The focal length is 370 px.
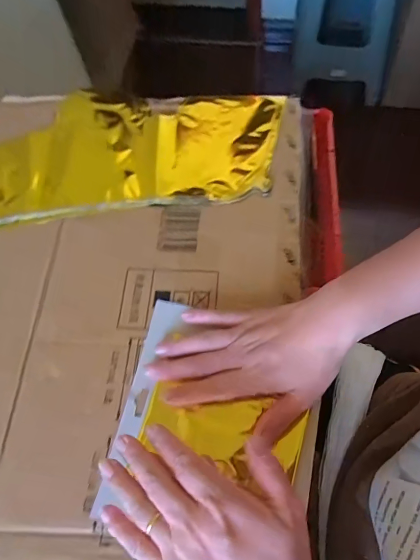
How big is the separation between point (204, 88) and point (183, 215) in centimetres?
220.4

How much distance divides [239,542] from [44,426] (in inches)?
8.06

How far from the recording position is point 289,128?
18.42 inches

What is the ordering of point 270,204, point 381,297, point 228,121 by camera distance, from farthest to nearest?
point 228,121 → point 270,204 → point 381,297

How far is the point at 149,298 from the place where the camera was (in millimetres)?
367

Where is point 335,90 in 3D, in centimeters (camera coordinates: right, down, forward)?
(53.5, -74.2, 166.4)

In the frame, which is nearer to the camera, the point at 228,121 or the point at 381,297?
the point at 381,297

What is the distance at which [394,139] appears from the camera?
177.8cm

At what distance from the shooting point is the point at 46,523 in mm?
268

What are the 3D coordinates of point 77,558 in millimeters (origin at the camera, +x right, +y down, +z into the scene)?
(-99, 209, 252)

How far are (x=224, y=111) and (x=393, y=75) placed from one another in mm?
1489

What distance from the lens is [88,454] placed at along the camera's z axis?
11.65 inches

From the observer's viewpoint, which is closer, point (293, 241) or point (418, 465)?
point (418, 465)

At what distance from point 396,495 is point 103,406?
0.274m

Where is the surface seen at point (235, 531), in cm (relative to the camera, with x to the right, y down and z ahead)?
(1.5, 14.6, 18.6)

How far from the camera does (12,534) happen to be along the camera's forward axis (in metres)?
0.267

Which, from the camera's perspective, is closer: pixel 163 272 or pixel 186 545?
pixel 186 545

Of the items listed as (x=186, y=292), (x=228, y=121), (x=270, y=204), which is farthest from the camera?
(x=228, y=121)

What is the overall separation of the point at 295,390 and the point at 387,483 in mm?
145

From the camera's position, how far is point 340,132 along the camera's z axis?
1799 millimetres

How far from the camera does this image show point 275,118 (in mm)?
487

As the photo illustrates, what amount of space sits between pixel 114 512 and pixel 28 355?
178 mm

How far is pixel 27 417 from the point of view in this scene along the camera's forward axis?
32.0 centimetres
